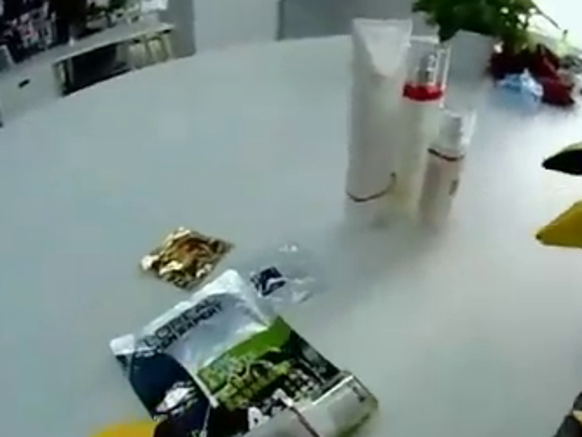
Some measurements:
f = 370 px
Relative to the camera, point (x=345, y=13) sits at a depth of 277.1cm.
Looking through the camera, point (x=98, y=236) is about 35.6cm away.
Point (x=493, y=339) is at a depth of 23.4cm.
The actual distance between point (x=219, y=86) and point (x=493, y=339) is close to 70.1cm.
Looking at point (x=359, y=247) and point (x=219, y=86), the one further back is point (x=219, y=86).
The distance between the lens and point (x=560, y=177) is 43.6cm.
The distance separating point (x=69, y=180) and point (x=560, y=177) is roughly 71.2cm.
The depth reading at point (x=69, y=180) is 46.4cm.
